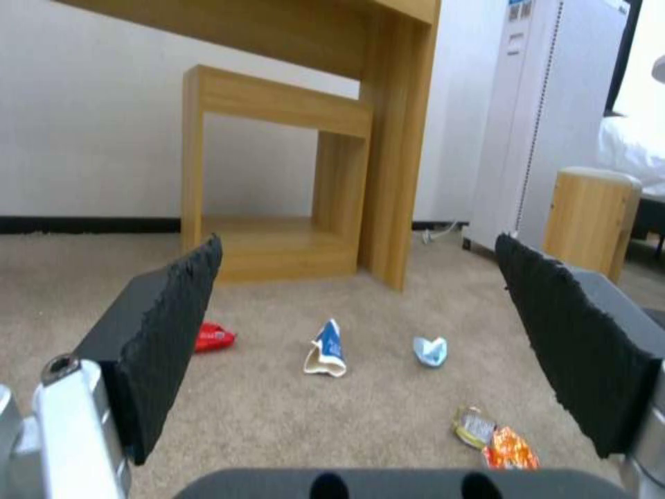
Prompt: I want to know how far the spot at (208, 127) is from the camera. Answer in metres.
Response: 1.38

Prompt: Not the pixel distance, the real one: how far is the spot at (466, 132) from the spot at (292, 380)? Answer in metres.
Response: 1.83

Prompt: Quick one: the spot at (546, 129) nearer the lens than the spot at (466, 132)?
Response: yes

Prompt: Between the spot at (307, 342) and the spot at (208, 127), how far is it? Answer in metres.
Response: 0.89

